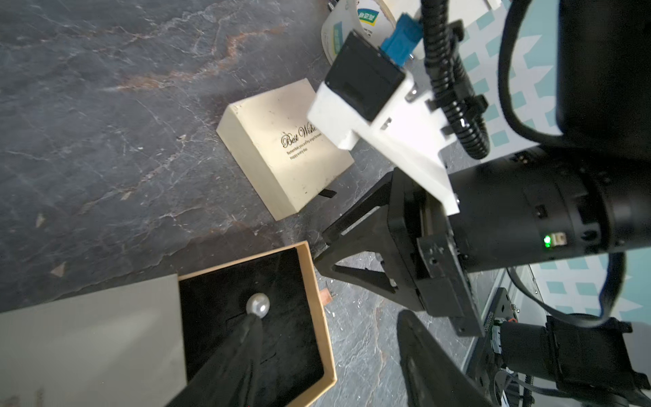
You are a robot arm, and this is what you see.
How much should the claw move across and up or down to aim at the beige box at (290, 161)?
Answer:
27 mm left, then 36 mm up
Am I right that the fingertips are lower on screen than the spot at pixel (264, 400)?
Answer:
No
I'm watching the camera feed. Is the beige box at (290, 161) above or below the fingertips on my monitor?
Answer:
Above
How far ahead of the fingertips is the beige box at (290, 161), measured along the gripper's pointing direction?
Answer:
Approx. 94 mm
